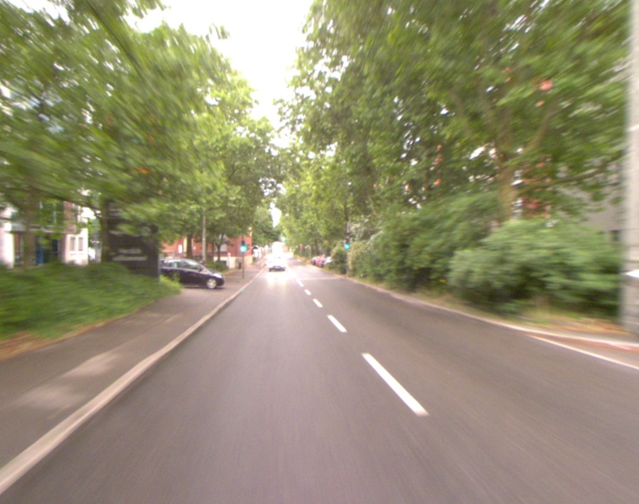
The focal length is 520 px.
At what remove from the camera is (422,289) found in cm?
1958

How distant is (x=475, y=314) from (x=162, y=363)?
28.2 ft

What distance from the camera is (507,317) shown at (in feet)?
40.0

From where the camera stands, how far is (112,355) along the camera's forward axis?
8.66m

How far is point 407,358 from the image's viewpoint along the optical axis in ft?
28.5

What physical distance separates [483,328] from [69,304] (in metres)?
9.09

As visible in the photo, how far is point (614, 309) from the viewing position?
1101cm

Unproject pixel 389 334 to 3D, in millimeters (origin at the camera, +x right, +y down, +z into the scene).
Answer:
(1469, 1774, 11368)

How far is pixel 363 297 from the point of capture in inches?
856

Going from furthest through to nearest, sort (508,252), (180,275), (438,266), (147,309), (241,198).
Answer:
1. (241,198)
2. (180,275)
3. (438,266)
4. (147,309)
5. (508,252)

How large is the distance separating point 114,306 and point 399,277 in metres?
11.8

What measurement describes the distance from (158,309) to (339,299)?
292 inches

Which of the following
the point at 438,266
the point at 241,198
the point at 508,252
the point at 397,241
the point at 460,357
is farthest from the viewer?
the point at 241,198

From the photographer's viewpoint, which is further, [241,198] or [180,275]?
[241,198]

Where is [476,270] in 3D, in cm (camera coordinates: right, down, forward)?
(372, 44, 1300)

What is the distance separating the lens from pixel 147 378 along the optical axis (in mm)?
7288

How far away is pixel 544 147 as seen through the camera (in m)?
17.0

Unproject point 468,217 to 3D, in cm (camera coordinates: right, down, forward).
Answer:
(438, -102, 1622)

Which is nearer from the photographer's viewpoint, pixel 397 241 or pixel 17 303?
pixel 17 303

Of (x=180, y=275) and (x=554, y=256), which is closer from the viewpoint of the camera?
(x=554, y=256)

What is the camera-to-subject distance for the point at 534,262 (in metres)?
11.1

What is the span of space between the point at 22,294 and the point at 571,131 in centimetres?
1584

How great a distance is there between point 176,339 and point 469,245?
952 centimetres
